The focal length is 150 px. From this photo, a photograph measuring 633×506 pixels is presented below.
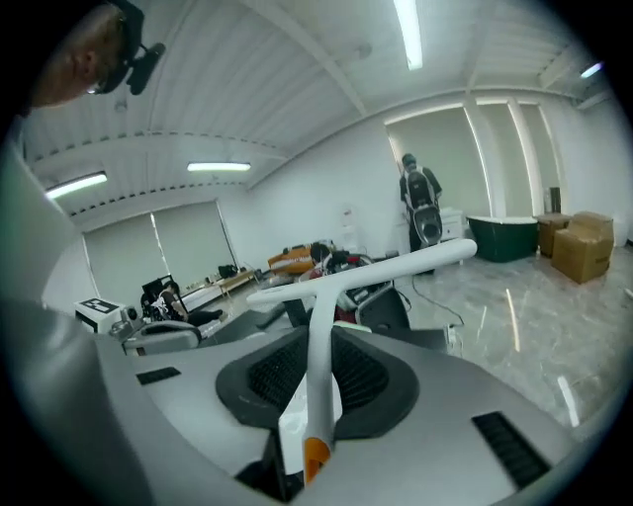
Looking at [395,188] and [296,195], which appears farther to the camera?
[296,195]

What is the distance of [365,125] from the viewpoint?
7.222ft

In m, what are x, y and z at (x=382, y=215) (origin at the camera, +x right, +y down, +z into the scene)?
(1.156, -0.712, 2.648)

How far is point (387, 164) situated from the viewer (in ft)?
7.591

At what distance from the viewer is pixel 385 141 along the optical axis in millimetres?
2180

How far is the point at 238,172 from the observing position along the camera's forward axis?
3230 millimetres

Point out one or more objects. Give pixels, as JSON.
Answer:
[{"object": "handle", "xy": [321, 336]}]

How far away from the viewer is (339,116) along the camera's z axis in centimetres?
214.2

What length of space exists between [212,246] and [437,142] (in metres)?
5.416

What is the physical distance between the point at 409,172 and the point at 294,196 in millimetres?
2603

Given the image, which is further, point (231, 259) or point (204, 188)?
point (231, 259)

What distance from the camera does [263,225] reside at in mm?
4265

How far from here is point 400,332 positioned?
0.344 m

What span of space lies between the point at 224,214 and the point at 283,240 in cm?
179.7

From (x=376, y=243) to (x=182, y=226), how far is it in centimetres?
451.3

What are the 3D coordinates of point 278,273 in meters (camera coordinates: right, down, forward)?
(-1.036, 0.479, 3.573)

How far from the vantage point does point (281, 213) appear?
3.822 meters

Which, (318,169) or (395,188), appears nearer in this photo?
(395,188)
